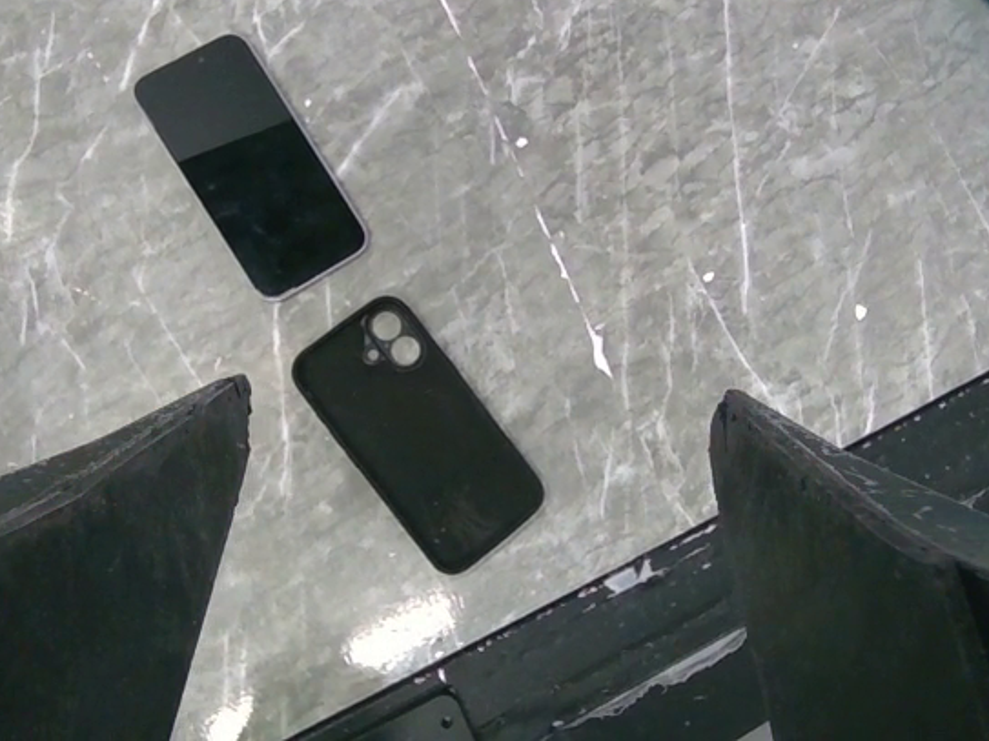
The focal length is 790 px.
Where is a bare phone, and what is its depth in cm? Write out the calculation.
Position in the image: (250, 164)
Edges: (183, 57), (321, 276)
Span in pixels = sqrt((321 - 183)^2 + (276 - 57)^2) = 259 px
True span: about 14.7 cm
Distance from the camera = focal length * true span / span in pixels = 790 * 14.7 / 259 = 44.8 cm
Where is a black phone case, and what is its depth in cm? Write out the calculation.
Position in the image: (418, 434)
Edges: (336, 326), (502, 541)
Span in pixels = sqrt((502 - 336)^2 + (541 - 326)^2) = 272 px
True span: about 15.3 cm
Distance from the camera = focal length * true span / span in pixels = 790 * 15.3 / 272 = 44.4 cm
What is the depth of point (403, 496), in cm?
43.9
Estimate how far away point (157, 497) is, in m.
0.111
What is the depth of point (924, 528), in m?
0.082
